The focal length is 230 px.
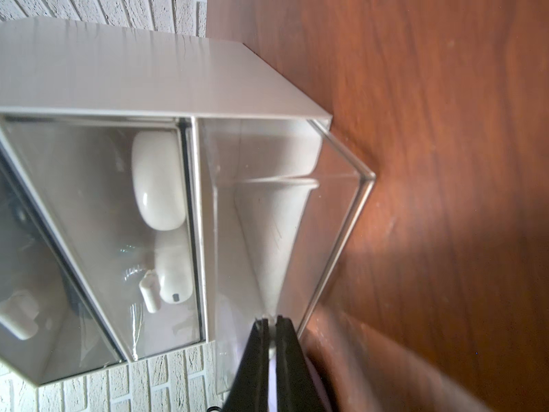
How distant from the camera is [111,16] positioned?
0.465m

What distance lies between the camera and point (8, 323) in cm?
9.3

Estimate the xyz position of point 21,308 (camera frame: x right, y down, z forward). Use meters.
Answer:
(-0.103, 0.039, 0.094)

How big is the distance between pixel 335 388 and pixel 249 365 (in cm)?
4.8

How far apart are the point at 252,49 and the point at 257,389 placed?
17.1 cm

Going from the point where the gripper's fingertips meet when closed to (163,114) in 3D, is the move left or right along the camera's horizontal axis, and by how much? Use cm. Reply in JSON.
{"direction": "left", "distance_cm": 3.3}

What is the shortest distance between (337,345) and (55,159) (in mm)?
112

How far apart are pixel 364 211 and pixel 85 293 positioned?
118 millimetres

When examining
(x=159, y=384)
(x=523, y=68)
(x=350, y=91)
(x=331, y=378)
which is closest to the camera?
(x=523, y=68)

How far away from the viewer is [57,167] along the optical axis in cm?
6.9

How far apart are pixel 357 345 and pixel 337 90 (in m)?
0.078

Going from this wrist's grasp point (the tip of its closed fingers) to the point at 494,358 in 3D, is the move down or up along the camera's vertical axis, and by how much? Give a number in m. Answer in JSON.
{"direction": "up", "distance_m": 0.024}

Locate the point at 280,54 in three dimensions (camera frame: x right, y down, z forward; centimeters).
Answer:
(0.3, -6.7, 10.8)

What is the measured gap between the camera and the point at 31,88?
64 millimetres

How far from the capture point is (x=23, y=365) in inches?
4.38

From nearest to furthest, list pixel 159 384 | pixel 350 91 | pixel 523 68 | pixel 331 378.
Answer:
pixel 523 68
pixel 350 91
pixel 331 378
pixel 159 384

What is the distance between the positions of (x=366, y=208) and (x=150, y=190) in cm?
7.1

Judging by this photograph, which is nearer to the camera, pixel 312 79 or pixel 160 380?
pixel 312 79

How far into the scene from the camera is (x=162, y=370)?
0.616 m

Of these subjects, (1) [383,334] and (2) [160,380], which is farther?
(2) [160,380]

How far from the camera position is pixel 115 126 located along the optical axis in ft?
0.218

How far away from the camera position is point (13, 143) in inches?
2.41

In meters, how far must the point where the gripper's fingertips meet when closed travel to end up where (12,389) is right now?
0.815

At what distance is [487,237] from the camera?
0.130 ft

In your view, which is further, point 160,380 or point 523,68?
point 160,380

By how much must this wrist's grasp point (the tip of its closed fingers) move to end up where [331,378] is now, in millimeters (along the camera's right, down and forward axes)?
(23, 19, 3)

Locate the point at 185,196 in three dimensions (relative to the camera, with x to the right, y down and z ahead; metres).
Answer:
(-0.033, -0.003, 0.086)
